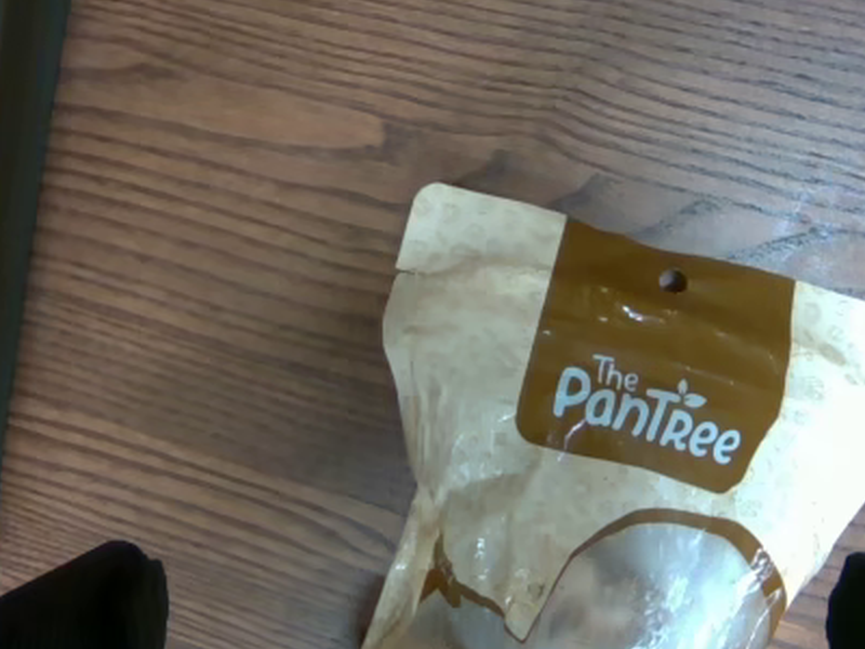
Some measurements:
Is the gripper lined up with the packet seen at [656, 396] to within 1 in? No.
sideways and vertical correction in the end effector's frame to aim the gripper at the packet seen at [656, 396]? Move the gripper 4.4 cm to the right and 2.2 cm down.
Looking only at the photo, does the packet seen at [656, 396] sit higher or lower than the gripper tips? In the photo, the packet seen at [656, 396] appears higher than the gripper tips.
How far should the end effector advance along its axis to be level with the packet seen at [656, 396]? It's 8.7 cm.
